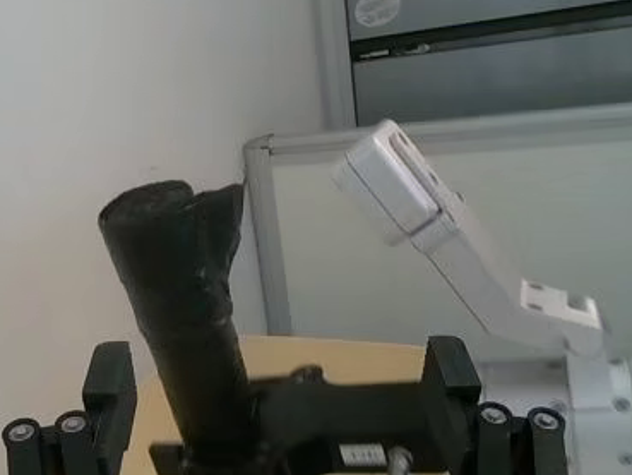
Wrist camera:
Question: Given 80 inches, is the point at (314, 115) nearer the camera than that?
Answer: Yes

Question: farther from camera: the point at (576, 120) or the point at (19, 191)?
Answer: point at (576, 120)

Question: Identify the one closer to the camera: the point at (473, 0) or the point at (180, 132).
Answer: point at (180, 132)

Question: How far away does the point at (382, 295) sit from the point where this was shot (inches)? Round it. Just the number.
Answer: 29

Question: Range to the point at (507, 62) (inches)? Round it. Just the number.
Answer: 32

